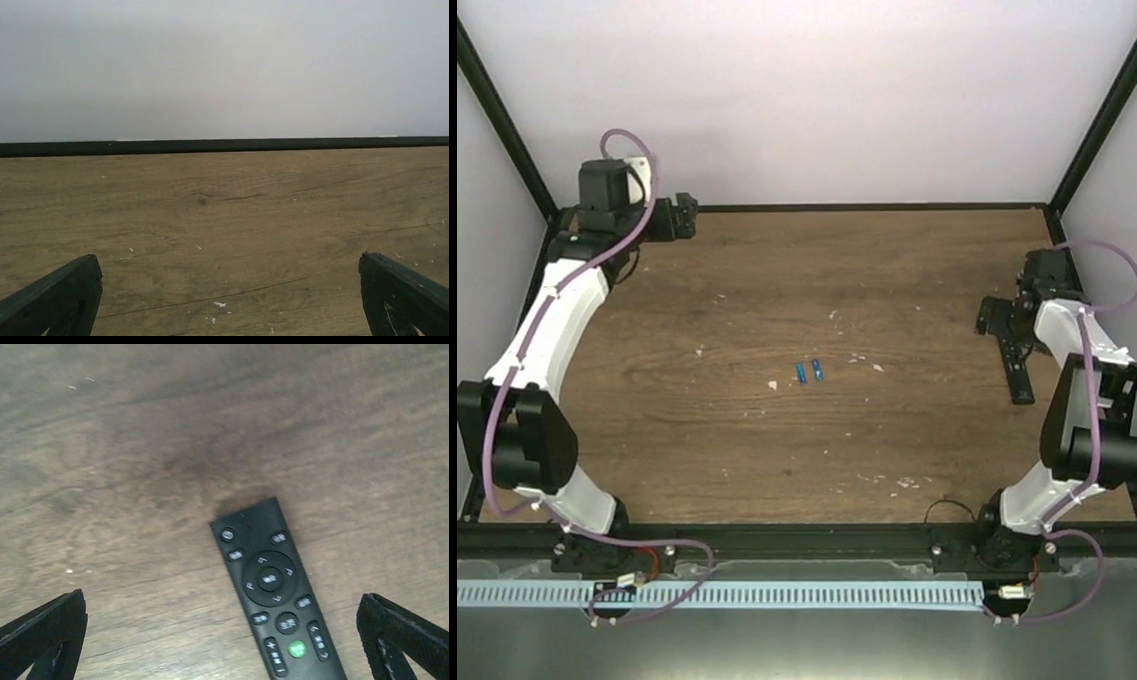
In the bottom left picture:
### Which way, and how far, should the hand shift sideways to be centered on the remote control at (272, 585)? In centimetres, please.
Right: 2.4 centimetres.

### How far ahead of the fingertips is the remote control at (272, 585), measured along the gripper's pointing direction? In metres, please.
~0.042 metres.

